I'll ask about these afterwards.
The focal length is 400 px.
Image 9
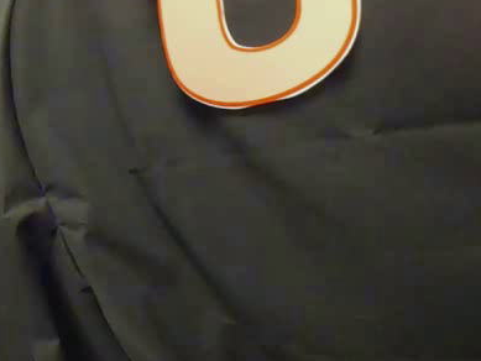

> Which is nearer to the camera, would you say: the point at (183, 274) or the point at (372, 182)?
Weighing the point at (183, 274) against the point at (372, 182) for camera distance, the nearer is the point at (372, 182).
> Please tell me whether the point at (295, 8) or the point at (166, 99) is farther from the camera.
Looking at the point at (295, 8) and the point at (166, 99), the one further back is the point at (166, 99).
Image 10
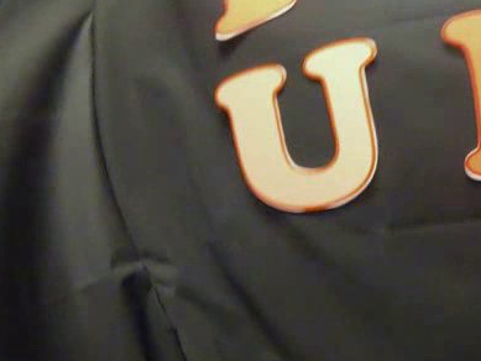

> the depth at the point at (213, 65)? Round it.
The point at (213, 65) appears at a camera distance of 35 inches.
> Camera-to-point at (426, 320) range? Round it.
Seen from the camera, the point at (426, 320) lies at a depth of 26 inches.
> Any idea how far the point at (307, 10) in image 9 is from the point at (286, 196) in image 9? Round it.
The point at (286, 196) in image 9 lies at a distance from the point at (307, 10) in image 9 of about 10 inches.
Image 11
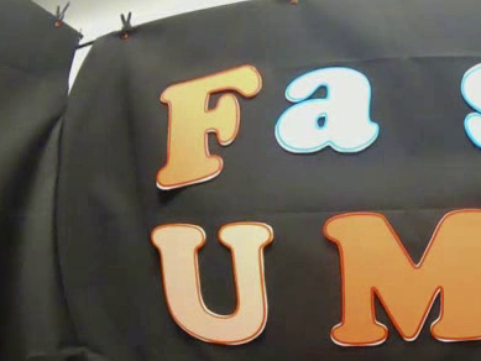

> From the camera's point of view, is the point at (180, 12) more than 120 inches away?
nope
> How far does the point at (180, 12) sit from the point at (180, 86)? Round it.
In the real scene, the point at (180, 86) and the point at (180, 12) are separated by 17 inches, point to point.
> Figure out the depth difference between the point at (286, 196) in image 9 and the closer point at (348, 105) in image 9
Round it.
Relative to the camera, the point at (286, 196) in image 9 is deeper than the point at (348, 105) in image 9 by 3 inches.
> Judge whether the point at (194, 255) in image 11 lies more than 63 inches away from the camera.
nope
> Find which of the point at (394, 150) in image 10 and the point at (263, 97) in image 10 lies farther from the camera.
Ranking the point at (394, 150) in image 10 and the point at (263, 97) in image 10 by depth, the farther comes out as the point at (263, 97) in image 10.
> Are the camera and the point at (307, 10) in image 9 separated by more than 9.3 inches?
yep
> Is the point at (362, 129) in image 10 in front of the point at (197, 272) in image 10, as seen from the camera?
yep
